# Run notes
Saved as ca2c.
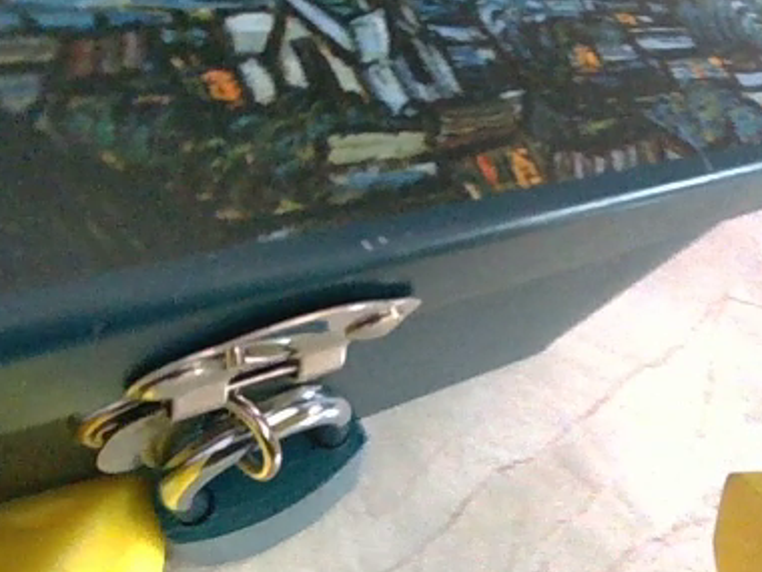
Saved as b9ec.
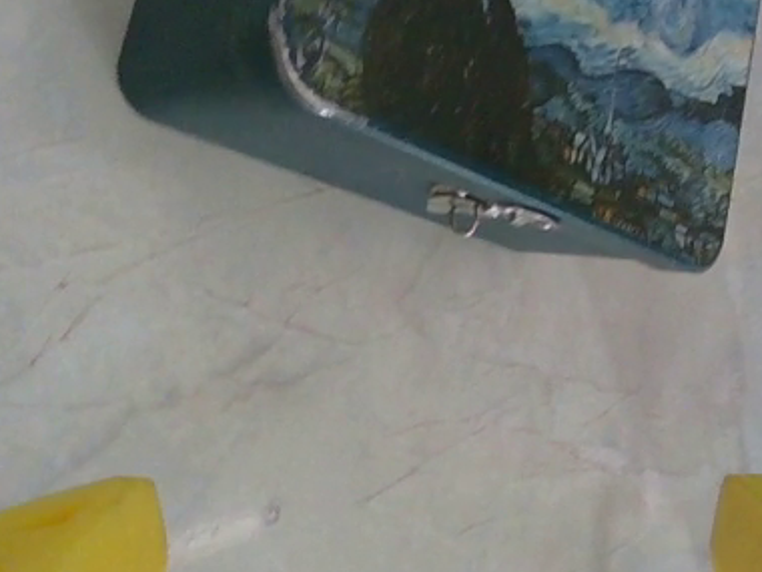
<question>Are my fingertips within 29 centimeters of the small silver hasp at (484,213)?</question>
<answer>Yes.</answer>
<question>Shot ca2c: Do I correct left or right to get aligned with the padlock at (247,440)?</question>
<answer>Left.</answer>
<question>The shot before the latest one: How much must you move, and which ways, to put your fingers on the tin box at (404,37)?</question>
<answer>0.3 centimeters left; 5.5 centimeters up; 0.6 centimeters forward.</answer>
